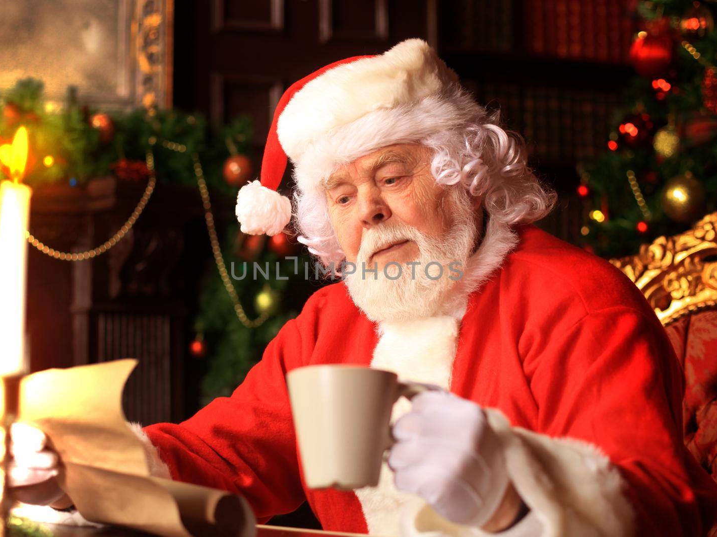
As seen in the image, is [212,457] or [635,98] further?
[635,98]

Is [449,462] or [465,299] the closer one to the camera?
[449,462]

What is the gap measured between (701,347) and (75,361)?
2.47 m

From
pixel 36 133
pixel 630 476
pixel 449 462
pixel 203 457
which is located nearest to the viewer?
pixel 449 462

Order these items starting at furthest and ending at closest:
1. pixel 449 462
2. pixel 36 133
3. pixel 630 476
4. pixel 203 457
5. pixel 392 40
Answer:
pixel 392 40 > pixel 36 133 > pixel 203 457 > pixel 630 476 > pixel 449 462

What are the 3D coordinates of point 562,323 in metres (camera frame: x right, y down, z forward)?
(0.31, 0.09, 1.35)

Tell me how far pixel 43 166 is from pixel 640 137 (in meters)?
2.24

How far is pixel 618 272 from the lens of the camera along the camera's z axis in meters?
1.46

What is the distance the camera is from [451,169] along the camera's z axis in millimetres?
1590

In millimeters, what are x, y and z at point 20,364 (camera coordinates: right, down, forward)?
(-258, 73, 664)

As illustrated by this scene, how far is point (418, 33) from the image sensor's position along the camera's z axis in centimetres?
385

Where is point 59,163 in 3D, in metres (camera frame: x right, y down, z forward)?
(-1.12, -0.39, 3.25)

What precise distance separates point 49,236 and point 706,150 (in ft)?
8.17

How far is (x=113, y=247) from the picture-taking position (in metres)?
3.46

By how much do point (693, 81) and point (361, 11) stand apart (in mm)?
1407

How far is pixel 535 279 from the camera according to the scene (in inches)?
58.7

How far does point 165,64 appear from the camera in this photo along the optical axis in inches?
143

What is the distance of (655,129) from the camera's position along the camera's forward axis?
341cm

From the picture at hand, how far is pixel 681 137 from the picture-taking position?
3174mm

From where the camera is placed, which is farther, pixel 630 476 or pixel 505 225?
pixel 505 225

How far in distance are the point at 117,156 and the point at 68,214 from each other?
302 mm

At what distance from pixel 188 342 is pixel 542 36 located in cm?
227

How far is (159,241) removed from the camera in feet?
11.4
